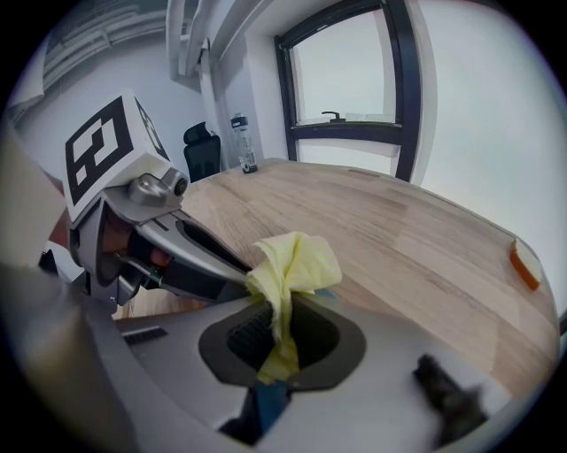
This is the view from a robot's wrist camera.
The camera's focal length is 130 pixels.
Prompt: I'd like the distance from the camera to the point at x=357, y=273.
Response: about 5.2 in

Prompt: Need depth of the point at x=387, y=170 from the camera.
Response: about 24.7 in

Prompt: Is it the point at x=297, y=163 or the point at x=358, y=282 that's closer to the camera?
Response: the point at x=358, y=282

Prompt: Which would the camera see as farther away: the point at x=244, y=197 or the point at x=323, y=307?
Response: the point at x=244, y=197

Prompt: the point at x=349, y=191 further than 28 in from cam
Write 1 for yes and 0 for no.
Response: 0

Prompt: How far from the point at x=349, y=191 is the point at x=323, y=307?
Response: about 11.5 in

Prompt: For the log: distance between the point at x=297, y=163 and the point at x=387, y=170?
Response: about 20.9 in

